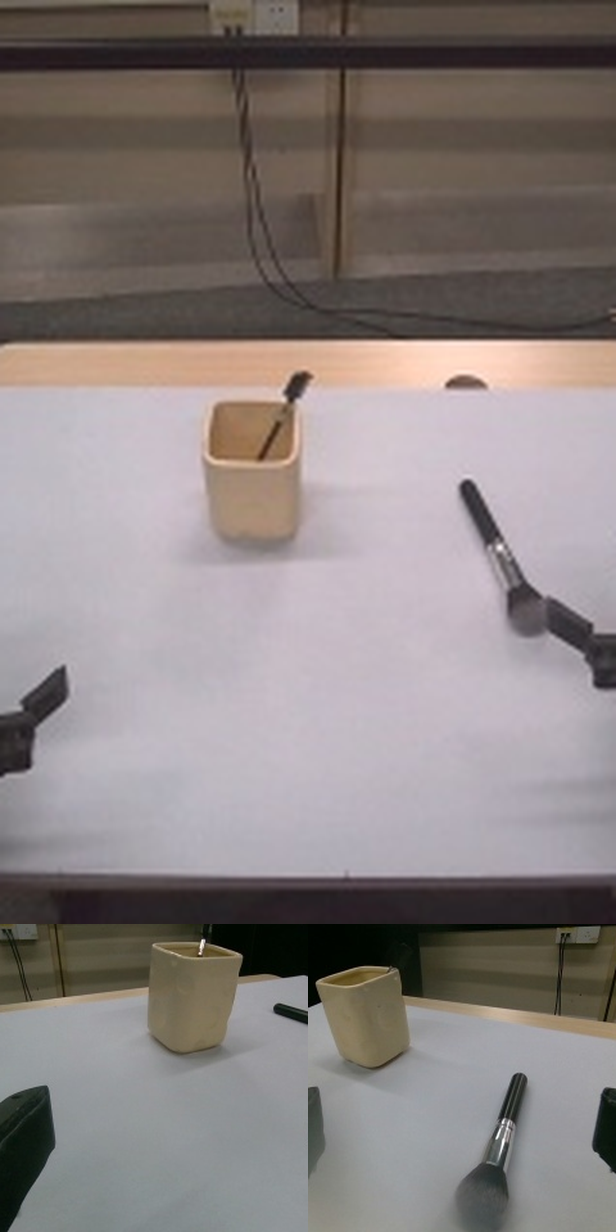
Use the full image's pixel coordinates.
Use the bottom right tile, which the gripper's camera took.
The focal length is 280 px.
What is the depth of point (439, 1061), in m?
0.356
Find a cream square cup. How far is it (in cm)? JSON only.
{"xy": [365, 1015], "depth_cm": 31.5}
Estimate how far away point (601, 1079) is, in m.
0.286
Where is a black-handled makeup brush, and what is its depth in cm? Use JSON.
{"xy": [498, 1143], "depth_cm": 21.3}
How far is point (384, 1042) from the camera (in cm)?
34.7
